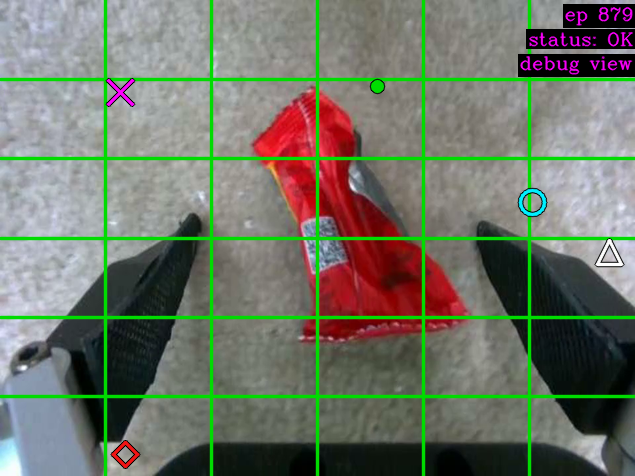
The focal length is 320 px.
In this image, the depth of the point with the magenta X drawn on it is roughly 12.1 centimetres.
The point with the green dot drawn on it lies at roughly 12.4 centimetres from the camera.
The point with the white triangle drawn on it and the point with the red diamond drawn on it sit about 18.0 centimetres from each other.
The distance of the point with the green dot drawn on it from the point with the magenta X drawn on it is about 9.8 centimetres.
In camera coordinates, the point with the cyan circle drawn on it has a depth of 12.0 centimetres.
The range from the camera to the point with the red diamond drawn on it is 10.8 centimetres.
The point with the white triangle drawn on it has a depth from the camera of 11.8 centimetres.
